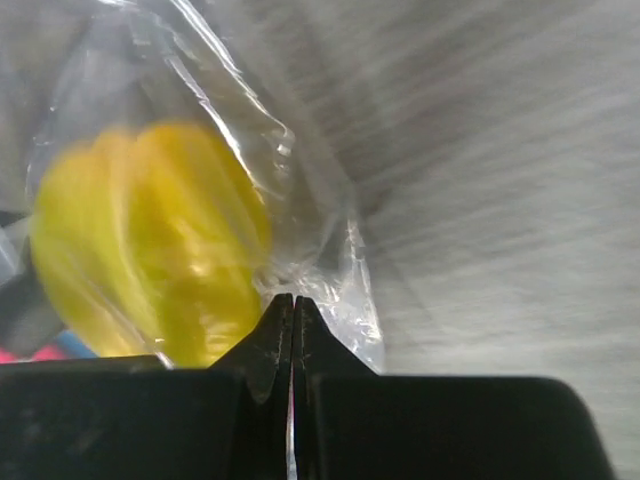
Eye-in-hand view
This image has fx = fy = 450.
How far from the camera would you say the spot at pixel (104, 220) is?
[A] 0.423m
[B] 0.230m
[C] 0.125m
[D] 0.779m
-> C
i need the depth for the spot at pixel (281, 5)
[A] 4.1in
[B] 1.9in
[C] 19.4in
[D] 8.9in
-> A
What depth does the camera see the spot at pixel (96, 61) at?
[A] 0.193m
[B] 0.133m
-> B
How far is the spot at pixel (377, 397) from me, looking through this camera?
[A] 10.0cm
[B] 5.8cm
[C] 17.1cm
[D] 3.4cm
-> D
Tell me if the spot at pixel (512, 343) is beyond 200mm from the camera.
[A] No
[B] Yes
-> A
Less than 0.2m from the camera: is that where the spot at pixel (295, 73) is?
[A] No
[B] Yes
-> B
